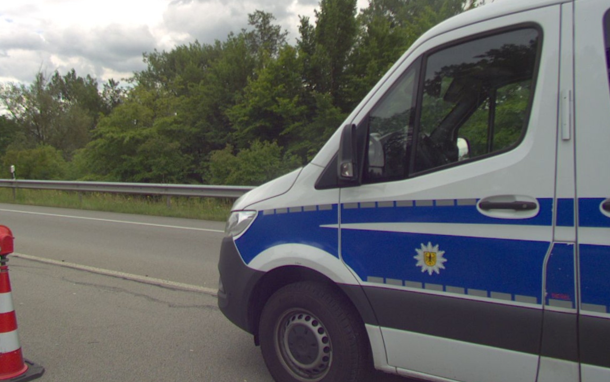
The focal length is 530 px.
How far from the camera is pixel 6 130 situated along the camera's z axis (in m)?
47.6

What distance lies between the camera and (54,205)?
16.0m

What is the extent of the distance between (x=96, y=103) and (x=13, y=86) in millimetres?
25707

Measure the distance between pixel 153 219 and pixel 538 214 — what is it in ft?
37.2

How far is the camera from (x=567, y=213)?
2.58 meters

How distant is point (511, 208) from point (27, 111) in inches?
2049

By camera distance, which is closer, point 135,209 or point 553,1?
point 553,1

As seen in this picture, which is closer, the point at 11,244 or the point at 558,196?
the point at 558,196

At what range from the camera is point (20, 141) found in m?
42.0

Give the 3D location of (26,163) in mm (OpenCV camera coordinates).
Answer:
(-13668, -1274, 24183)

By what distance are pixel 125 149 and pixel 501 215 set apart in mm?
20173

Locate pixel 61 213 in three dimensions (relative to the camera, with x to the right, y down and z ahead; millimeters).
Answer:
(-6906, 641, 14231)

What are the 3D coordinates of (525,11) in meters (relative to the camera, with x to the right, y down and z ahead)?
(1.04, -0.84, 2.69)

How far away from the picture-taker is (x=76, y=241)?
9.29m

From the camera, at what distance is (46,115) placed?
48.0 meters

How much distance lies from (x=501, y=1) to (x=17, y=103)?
171 ft

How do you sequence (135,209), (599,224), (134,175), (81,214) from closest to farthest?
1. (599,224)
2. (81,214)
3. (135,209)
4. (134,175)

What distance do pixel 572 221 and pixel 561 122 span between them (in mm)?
441

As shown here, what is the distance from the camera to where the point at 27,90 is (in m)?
45.8

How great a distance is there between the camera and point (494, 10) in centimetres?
274

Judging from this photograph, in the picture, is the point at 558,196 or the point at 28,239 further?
the point at 28,239

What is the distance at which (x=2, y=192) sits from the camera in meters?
21.3

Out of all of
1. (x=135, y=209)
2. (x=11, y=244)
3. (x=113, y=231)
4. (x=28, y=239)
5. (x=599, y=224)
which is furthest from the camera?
(x=135, y=209)
